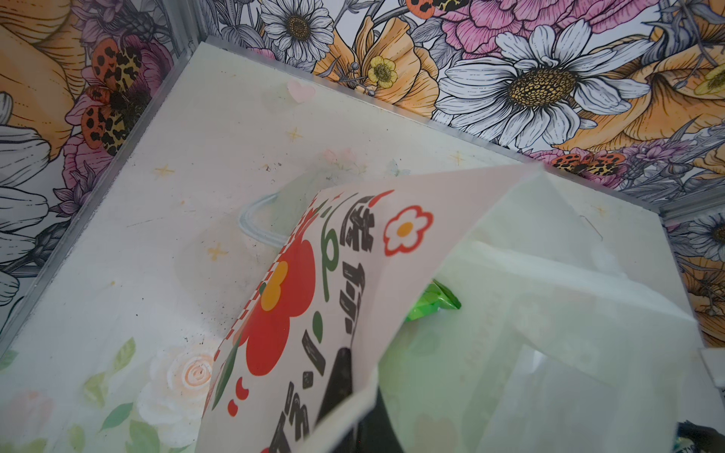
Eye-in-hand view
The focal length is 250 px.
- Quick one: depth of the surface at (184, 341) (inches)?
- The depth is 11.8 in.
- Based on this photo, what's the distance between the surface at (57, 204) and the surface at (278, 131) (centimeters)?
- The distance is about 29.8 cm.
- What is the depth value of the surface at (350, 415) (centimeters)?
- 6.5 cm from the camera.
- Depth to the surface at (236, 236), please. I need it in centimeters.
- Estimated at 35.6 cm.
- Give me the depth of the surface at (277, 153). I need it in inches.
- It's 16.5 in away.
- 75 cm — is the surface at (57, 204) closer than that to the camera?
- Yes
